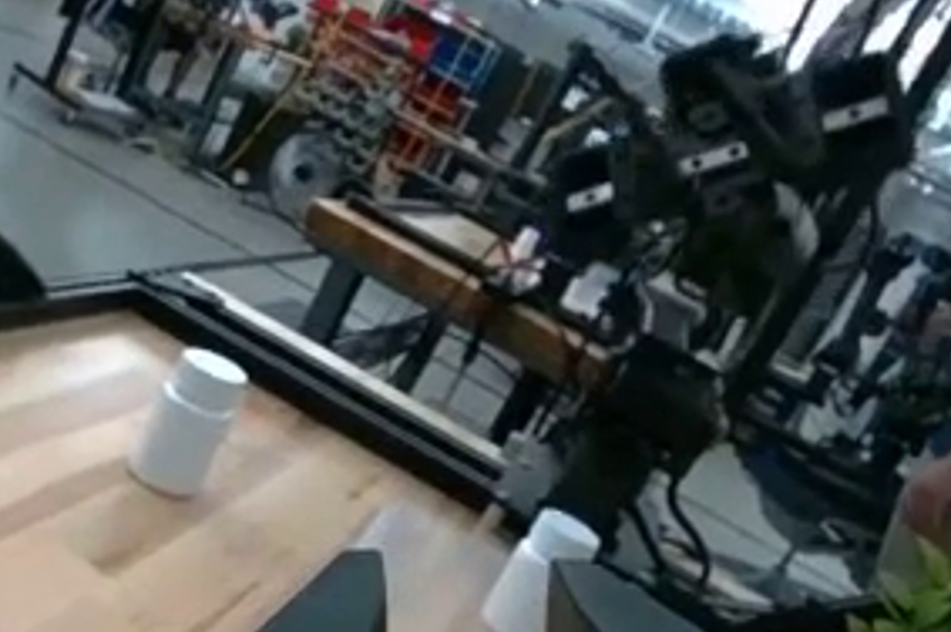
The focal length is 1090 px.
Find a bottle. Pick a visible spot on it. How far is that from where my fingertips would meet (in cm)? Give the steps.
Where the fingertips would meet: pixel (481, 615), depth: about 11.0 cm
Bottle: pixel (206, 388), depth: about 58.6 cm
Forward = object depth - fingertip depth = 58.6 - 11.0 = 47.6 cm
Right of the fingertips: about -10.3 cm
Down from the fingertips: about -3.9 cm
Straight-line distance = sqrt(forward^2 + right^2 + down^2) = sqrt(47.6^2 + (-10.3)^2 + (-3.9)^2) = 48.9 cm
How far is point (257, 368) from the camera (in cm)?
85.7
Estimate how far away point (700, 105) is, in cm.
58.5
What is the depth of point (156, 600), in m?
0.498
